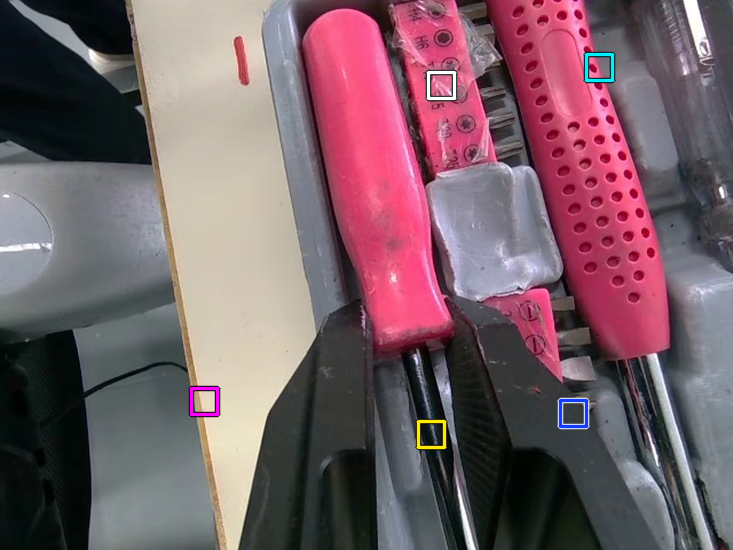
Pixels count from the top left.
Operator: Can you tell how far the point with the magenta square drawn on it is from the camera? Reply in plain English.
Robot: That's 0.124 meters.
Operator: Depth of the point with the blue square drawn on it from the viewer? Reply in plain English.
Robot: Approximately 0.062 meters.
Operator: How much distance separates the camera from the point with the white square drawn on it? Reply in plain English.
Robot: About 0.104 meters from the camera.
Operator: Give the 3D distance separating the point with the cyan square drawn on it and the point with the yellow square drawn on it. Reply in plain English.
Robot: Estimated: 0.094 meters.
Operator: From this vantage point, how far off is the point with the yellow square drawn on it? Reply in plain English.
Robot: Looks like 0.090 meters.
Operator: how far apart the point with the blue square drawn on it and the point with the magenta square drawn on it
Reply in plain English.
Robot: Estimated: 0.097 meters.
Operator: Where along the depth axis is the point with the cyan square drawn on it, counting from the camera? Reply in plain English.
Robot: It's 0.106 meters away.
